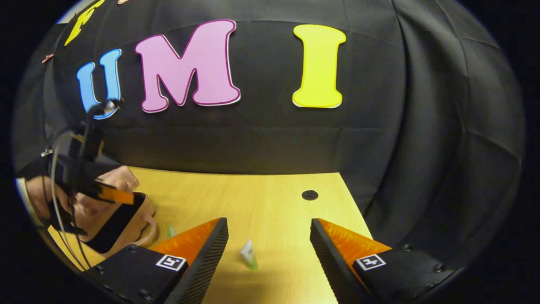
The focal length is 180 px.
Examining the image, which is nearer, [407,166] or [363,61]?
[363,61]

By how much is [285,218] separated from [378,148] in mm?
448

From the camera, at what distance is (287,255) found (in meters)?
0.333

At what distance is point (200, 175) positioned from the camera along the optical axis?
0.667m

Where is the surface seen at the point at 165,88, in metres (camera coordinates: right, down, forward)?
(-0.329, -0.222, 0.445)

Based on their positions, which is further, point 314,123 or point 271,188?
point 271,188

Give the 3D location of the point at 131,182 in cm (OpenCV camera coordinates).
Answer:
(-36.1, 9.6, 34.6)

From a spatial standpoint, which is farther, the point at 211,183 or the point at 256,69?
the point at 211,183

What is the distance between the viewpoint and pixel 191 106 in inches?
19.14

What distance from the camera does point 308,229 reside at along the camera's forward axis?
0.407 m

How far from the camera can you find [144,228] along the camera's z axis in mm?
361

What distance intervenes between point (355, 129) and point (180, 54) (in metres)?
0.624

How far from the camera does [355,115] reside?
0.511m

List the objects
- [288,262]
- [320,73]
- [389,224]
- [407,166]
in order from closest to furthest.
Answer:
1. [288,262]
2. [320,73]
3. [407,166]
4. [389,224]

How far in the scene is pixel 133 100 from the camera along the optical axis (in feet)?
1.487

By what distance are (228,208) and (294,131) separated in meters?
0.338

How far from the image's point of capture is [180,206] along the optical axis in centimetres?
49.5

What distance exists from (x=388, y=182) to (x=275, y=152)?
48.8 centimetres

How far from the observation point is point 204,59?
40.7 cm

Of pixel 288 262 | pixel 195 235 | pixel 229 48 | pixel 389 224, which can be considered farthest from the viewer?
pixel 389 224

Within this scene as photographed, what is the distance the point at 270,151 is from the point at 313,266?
1.379 feet

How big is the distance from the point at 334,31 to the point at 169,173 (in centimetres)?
88.3

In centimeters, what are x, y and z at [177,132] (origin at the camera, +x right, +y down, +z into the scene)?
(-32.3, -7.5, 54.3)
